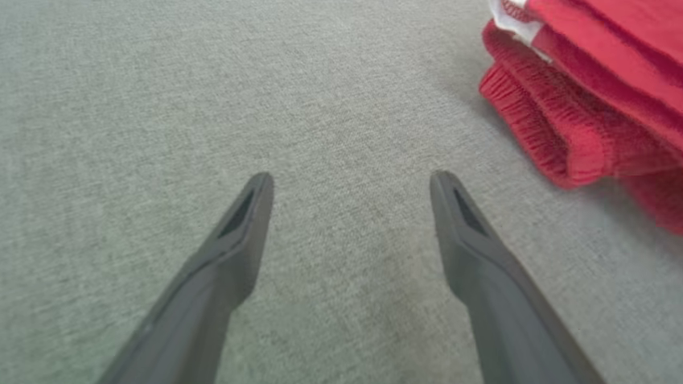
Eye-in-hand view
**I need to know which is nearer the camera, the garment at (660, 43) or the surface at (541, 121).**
garment at (660, 43)

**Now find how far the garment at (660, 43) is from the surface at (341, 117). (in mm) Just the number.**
120

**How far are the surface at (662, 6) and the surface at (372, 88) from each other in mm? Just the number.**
118

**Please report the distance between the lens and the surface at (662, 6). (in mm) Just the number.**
137

